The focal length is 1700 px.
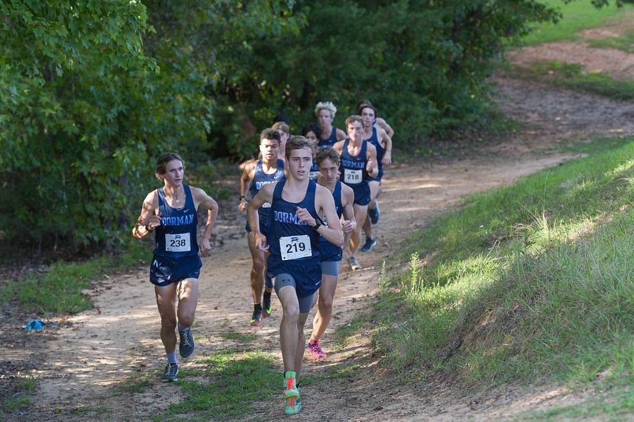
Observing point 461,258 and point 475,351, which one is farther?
point 461,258

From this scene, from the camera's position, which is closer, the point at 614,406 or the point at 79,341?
the point at 614,406

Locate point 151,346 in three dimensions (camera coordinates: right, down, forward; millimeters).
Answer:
(-1775, 1453, 18266)

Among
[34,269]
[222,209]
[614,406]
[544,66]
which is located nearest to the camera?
[614,406]

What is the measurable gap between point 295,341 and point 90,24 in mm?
3677

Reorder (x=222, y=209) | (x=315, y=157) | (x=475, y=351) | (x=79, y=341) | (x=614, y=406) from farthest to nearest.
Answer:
1. (x=222, y=209)
2. (x=79, y=341)
3. (x=315, y=157)
4. (x=475, y=351)
5. (x=614, y=406)

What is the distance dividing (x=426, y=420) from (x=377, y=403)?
1966 mm

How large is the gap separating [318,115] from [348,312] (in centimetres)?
389

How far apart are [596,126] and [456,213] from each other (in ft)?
59.9

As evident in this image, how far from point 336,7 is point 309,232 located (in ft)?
73.1

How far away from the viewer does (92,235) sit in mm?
26140

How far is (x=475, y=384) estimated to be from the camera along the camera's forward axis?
40.8 feet

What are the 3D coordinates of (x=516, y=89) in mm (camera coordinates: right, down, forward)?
(6575, -3998, 55870)

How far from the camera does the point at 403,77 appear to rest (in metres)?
41.3

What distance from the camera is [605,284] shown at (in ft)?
39.8

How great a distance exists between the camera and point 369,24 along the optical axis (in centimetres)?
3580

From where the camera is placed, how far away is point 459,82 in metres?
45.3

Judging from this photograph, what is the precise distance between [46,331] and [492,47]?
28224mm

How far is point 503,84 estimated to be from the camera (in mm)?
57873

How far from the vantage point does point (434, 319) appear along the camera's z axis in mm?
15661

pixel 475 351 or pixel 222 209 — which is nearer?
pixel 475 351

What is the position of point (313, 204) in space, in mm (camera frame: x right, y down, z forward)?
(-26, -49, 13696)

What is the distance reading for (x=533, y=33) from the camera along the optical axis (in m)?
66.7
